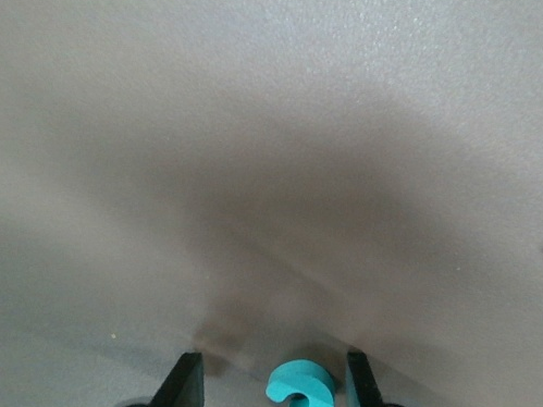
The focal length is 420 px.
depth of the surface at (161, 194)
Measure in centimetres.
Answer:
That's 14.0 centimetres.
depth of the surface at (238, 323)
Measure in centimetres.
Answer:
That's 15.0 centimetres.
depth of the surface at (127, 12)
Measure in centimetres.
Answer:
That's 12.6 centimetres.
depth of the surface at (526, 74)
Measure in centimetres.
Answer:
That's 11.6 centimetres.
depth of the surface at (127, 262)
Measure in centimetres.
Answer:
That's 14.8 centimetres.
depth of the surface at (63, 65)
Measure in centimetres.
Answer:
That's 13.3 centimetres.
